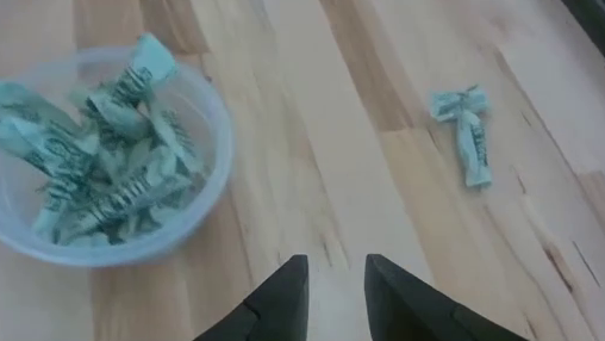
### does the translucent whitish cup fall within 3.2 in of gripper tips
nope

